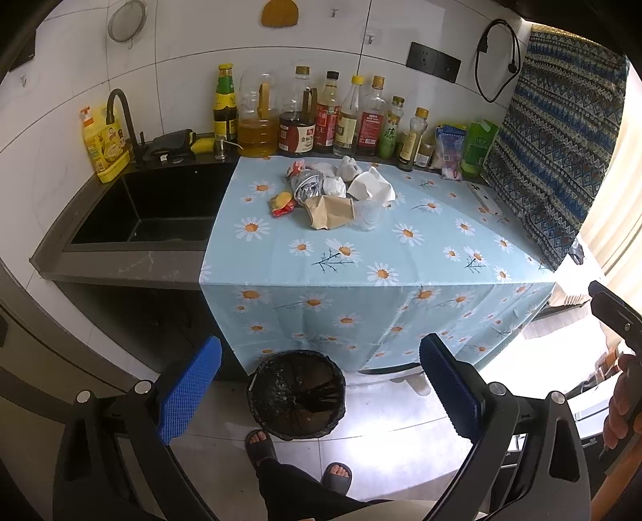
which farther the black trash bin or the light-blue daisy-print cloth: the black trash bin
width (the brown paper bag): 77 mm
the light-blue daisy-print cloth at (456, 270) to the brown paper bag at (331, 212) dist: 269 mm
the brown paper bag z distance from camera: 444 mm
